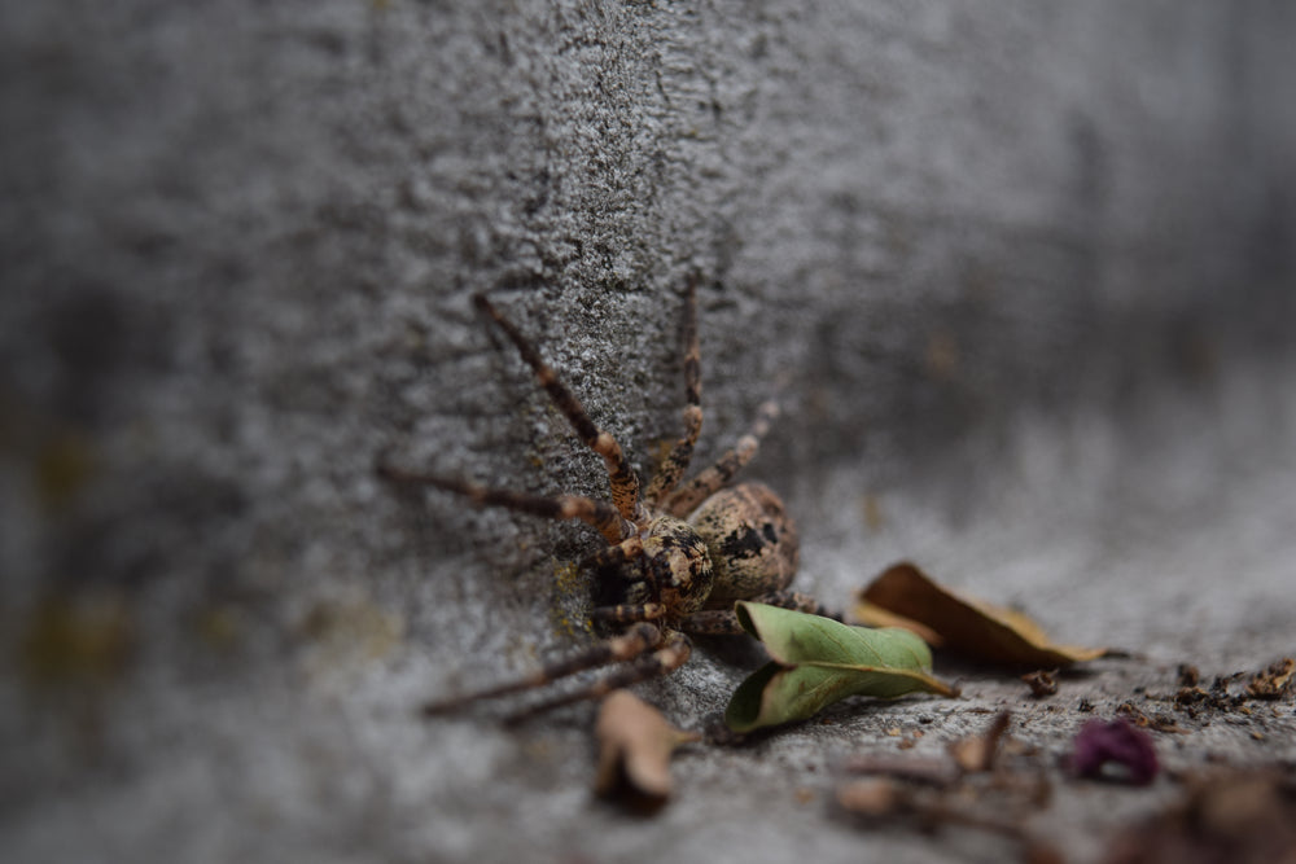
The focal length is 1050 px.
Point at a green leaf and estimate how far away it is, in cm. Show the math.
Position in the image: (823, 666)
Opposite edges: (743, 682), (929, 658)
Size in the image = sqrt((929 - 743)^2 + (682 - 658)^2) = 188 px
Physical size ≈ 1.7 cm
Distance = focal length * physical size / size in the image = 1050 * 1.7 / 188 = 9.5 cm
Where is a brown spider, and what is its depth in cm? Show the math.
Position in the image: (655, 538)
Opposite edges: (484, 297), (690, 650)
Size in the image = sqrt((690 - 484)^2 + (650 - 297)^2) = 409 px
Physical size ≈ 4.1 cm
Distance = focal length * physical size / size in the image = 1050 * 4.1 / 409 = 10.5 cm
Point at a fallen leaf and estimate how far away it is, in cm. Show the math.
Position in the image: (966, 622)
Opposite edges: (865, 588), (1100, 656)
Size in the image = sqrt((1100 - 865)^2 + (656 - 588)^2) = 245 px
Physical size ≈ 2.6 cm
Distance = focal length * physical size / size in the image = 1050 * 2.6 / 245 = 11.1 cm
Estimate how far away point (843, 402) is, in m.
0.140
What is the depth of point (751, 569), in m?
0.111
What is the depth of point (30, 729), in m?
0.068
